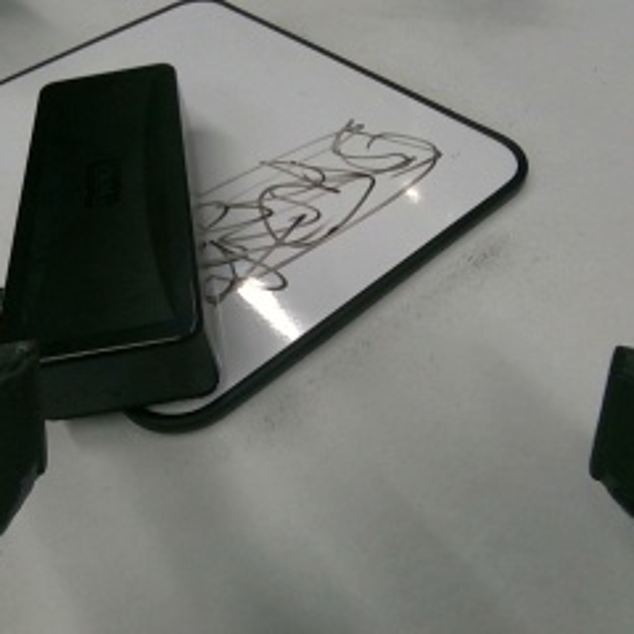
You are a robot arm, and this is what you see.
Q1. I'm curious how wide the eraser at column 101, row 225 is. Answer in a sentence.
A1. A gripper closing on the eraser at column 101, row 225 needs an opening of about 4.8 cm.

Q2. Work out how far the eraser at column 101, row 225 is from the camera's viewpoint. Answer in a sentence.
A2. The eraser at column 101, row 225 appears at a camera distance of 15.4 cm.

